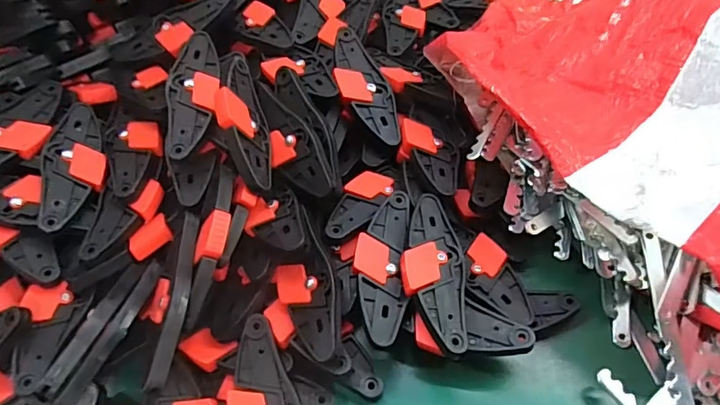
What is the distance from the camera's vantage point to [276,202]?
1.305 feet

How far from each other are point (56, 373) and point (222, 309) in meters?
0.112

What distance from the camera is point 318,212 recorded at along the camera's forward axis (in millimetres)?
415

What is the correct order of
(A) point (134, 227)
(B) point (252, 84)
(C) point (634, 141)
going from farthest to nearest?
(B) point (252, 84), (A) point (134, 227), (C) point (634, 141)

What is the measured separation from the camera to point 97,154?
1.384ft

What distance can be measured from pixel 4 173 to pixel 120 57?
14.8 cm

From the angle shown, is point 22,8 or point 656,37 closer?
point 656,37

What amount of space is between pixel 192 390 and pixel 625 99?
38.2cm

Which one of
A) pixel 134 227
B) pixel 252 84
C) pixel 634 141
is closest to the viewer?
pixel 634 141

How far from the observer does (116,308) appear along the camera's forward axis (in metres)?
0.346

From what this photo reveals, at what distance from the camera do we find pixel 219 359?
36.8 cm

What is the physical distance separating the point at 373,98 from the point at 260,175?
130 mm

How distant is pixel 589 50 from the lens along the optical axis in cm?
41.2

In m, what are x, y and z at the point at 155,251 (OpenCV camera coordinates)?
(-0.156, 0.037, 0.385)

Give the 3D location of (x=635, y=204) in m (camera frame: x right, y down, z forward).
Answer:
(0.178, 0.001, 0.325)

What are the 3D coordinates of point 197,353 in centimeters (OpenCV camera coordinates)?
(-11.9, 11.1, 36.9)

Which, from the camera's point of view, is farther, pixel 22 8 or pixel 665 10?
pixel 22 8

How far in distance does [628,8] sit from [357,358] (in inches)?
13.64

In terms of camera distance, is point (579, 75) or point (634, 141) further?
point (579, 75)

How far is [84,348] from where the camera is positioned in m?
0.326

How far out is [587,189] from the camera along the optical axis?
1.115 ft

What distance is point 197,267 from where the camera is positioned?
1.138 ft

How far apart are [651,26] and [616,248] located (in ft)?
0.556
